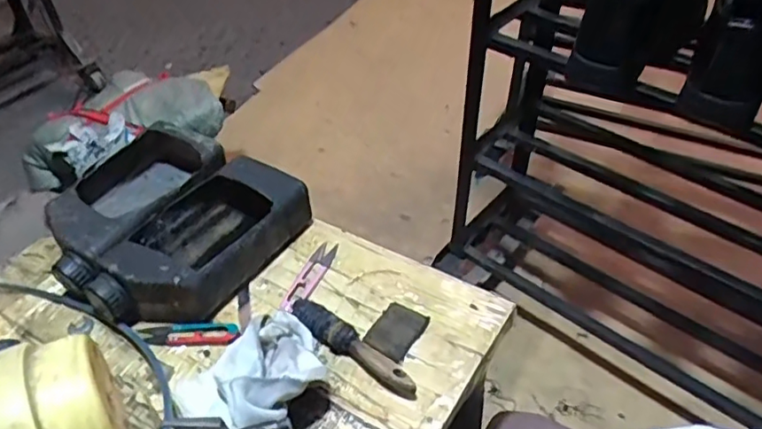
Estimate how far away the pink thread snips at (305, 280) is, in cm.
62.8
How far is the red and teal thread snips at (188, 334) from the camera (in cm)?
57.3
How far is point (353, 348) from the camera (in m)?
0.54
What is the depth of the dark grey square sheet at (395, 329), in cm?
56.3
